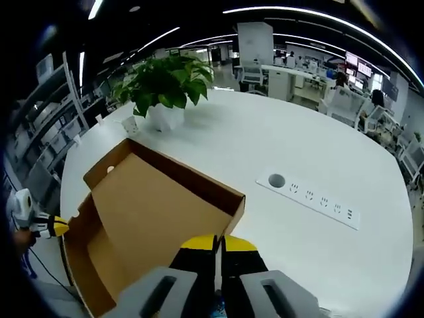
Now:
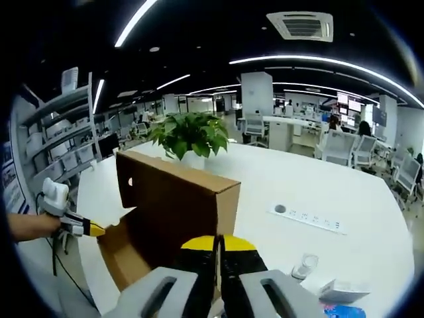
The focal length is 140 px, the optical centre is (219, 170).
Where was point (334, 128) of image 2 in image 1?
[341, 85]
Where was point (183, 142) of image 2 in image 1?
[147, 93]
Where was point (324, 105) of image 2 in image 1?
[330, 62]
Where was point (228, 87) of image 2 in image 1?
[224, 37]
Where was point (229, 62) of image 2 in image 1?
[223, 11]
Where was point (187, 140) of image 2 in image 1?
[155, 91]
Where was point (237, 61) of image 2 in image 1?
[232, 10]
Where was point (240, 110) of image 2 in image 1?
[237, 59]
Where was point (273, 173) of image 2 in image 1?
[271, 127]
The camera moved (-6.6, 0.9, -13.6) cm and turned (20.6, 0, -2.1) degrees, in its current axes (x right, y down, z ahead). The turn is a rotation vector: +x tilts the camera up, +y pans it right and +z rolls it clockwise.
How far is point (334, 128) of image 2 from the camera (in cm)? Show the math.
Match in image 1: (341, 85)
Lens distortion: too large to triangulate
Depth by eye ≈ 135.9 cm
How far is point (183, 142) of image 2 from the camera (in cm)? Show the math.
Match in image 1: (147, 93)
Lens distortion: too large to triangulate
Depth by eye ≈ 53.6 cm
